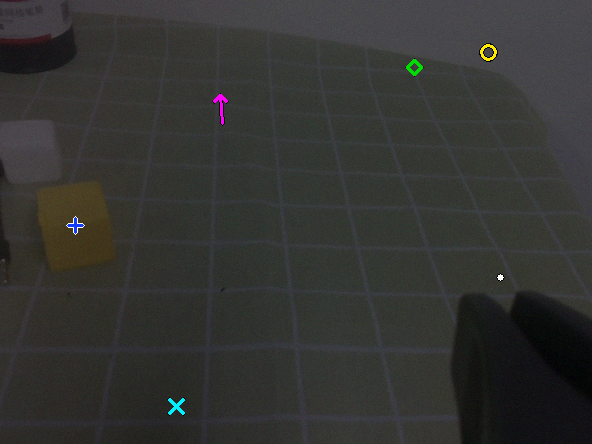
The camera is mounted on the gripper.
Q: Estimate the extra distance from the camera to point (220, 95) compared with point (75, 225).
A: 187 mm
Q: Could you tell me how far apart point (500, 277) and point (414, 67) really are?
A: 297 mm
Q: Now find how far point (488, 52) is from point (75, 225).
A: 475 mm
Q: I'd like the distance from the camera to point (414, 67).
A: 591 mm
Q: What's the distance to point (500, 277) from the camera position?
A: 375 mm
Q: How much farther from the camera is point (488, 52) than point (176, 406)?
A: 322 mm
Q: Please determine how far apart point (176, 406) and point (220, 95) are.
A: 304 mm
